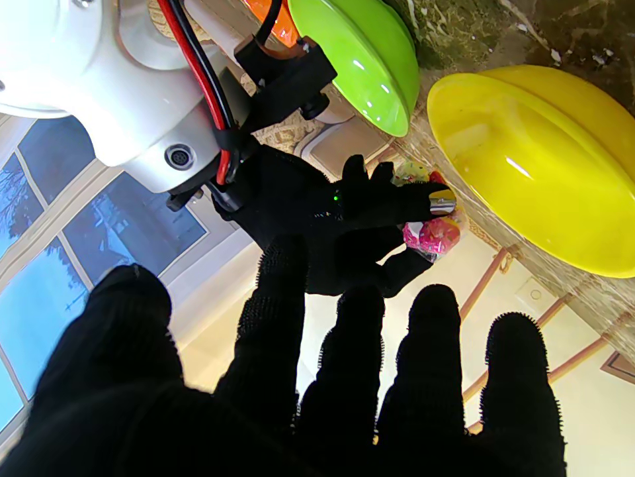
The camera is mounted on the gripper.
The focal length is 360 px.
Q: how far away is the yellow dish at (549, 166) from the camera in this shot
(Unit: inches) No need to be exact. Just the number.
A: 9
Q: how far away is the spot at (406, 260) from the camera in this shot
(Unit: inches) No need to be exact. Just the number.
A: 9
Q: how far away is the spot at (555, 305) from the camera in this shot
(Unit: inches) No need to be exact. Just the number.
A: 21
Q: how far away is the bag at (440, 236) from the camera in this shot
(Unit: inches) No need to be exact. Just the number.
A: 8
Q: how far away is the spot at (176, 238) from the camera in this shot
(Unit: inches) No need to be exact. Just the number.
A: 24
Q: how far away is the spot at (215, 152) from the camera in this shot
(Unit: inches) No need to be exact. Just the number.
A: 7
